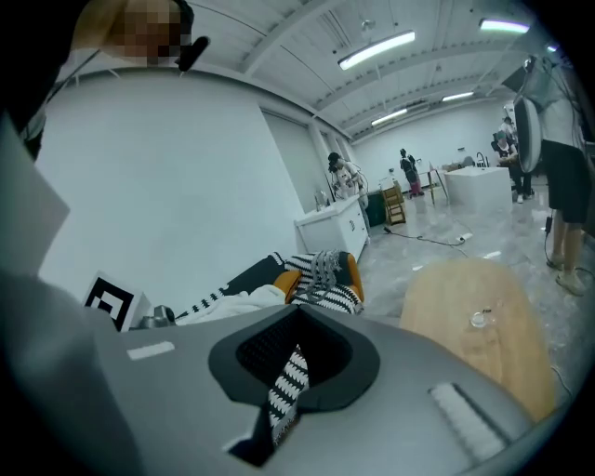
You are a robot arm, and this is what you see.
Going straight from the surface at (169, 223) to the surface at (248, 291) covers 25.7 in.
As the crow flies, the surface at (367, 121) to the surface at (323, 269) is 179.5 in.
From the viewpoint of this photo, the surface at (263, 167) is 51.0 in away.
Ranking the surface at (248, 291) and the surface at (169, 223) by depth, the farther comes out as the surface at (248, 291).
